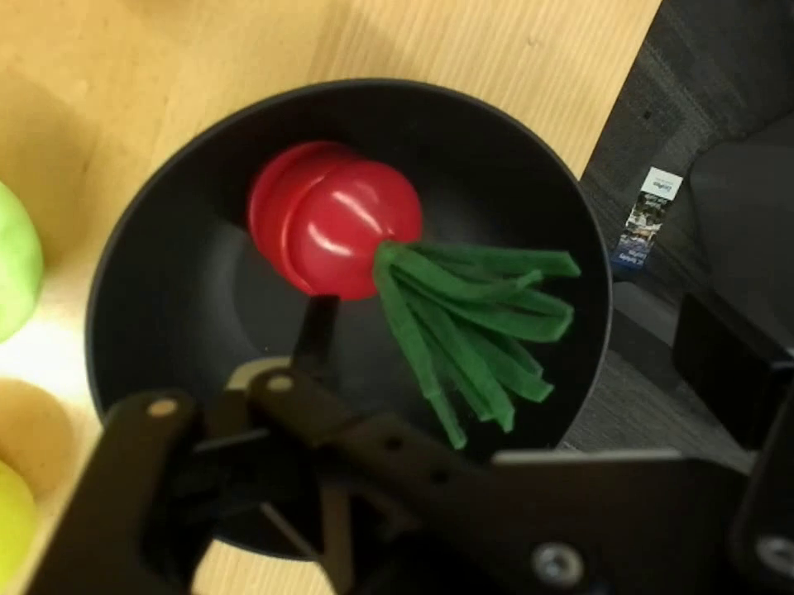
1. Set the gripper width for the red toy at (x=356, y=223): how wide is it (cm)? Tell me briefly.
For the red toy at (x=356, y=223), the width is 4.8 centimetres.
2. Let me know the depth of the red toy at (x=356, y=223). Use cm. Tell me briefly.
Along the camera's viewing axis, the red toy at (x=356, y=223) is 18.8 centimetres out.
